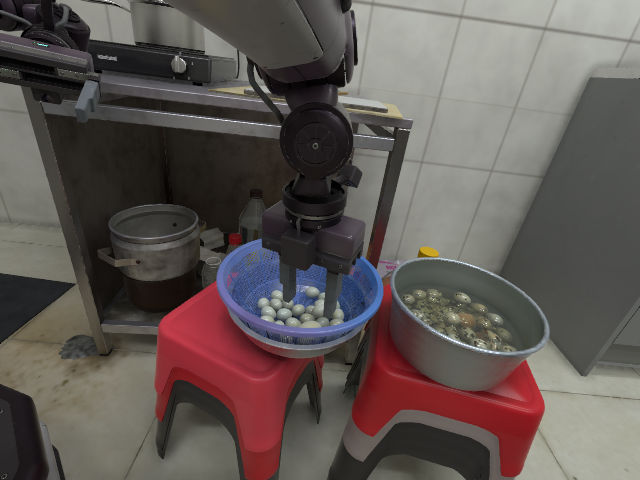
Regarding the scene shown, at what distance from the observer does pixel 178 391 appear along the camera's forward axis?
0.591m

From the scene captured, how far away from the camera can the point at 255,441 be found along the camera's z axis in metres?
0.532

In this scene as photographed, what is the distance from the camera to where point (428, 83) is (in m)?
1.181

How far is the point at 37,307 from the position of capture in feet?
3.399

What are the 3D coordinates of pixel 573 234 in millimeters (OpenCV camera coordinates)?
(914, -20, 1155)

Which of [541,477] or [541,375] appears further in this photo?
[541,375]

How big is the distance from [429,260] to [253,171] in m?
0.871

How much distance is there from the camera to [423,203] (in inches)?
55.20

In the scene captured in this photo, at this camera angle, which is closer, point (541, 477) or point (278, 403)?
point (278, 403)

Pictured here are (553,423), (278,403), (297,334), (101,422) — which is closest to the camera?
(297,334)

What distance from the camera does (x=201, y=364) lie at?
1.732 feet

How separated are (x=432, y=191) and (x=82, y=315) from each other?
4.507ft

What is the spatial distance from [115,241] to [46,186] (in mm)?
925

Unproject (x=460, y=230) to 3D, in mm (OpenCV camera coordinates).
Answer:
(641, -43, 1460)

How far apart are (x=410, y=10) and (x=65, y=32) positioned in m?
1.024

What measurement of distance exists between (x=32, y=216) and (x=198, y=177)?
2.826 feet

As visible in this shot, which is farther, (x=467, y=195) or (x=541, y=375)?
(x=467, y=195)

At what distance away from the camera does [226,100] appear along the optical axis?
61.4 centimetres

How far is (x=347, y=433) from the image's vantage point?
0.587 metres

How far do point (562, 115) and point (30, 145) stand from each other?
6.948 feet

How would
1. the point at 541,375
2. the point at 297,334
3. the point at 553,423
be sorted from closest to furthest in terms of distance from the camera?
the point at 297,334 < the point at 553,423 < the point at 541,375

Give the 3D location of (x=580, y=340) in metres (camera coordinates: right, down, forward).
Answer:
(0.877, 0.338, 1.078)

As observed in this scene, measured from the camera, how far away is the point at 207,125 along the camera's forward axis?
632 mm
